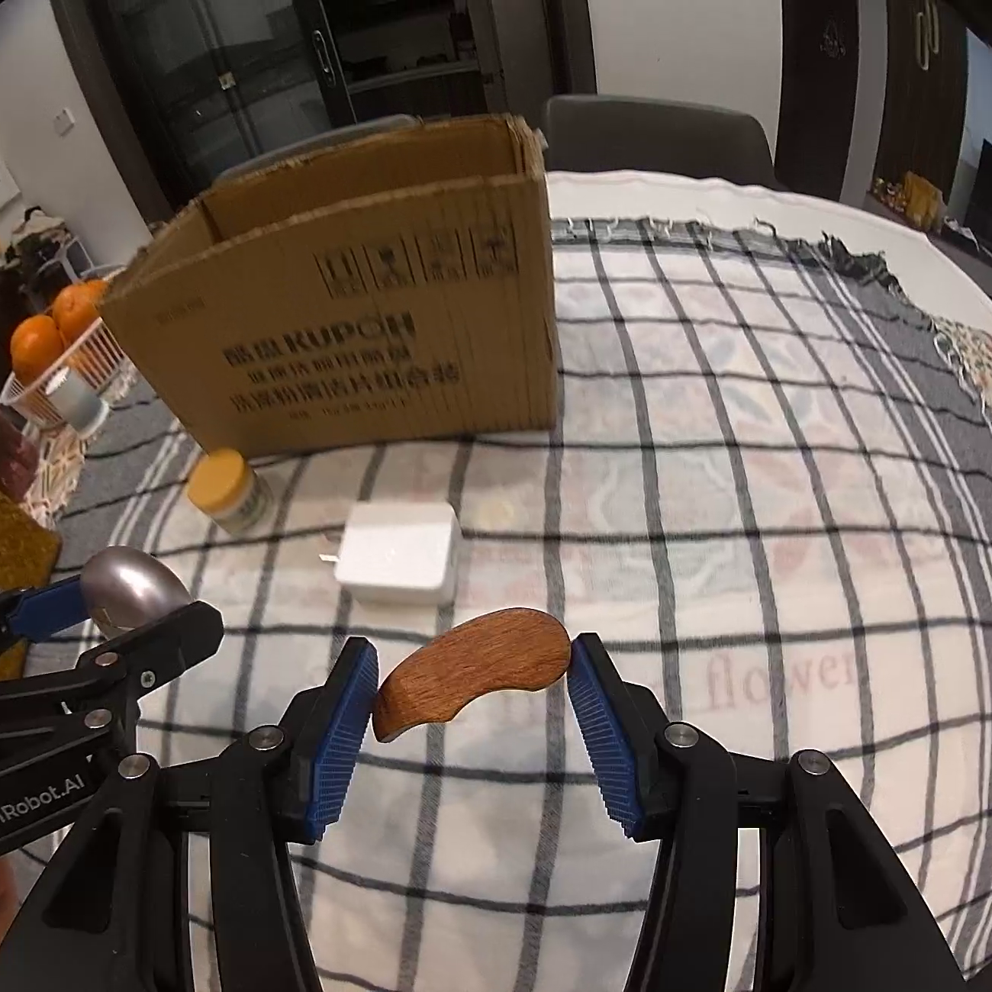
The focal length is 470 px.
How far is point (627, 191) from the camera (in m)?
0.444
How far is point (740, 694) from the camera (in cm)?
17.5
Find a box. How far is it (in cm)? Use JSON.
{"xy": [363, 291], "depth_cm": 18.0}
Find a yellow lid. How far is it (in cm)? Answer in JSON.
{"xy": [219, 480], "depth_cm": 23.5}
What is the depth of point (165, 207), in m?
1.149
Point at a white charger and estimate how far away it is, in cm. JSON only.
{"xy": [397, 552], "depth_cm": 21.3}
